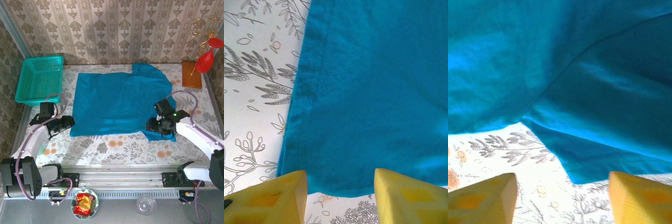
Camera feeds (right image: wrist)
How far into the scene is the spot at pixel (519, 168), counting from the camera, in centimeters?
Roughly 18.6 cm

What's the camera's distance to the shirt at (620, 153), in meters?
Roughly 0.151 m

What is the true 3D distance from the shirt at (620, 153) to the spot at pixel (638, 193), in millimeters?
Roughly 86 mm

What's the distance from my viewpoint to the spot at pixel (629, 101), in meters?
Roughly 0.137 m

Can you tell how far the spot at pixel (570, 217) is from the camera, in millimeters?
Roughly 181 mm

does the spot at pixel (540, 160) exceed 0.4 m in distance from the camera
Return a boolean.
False

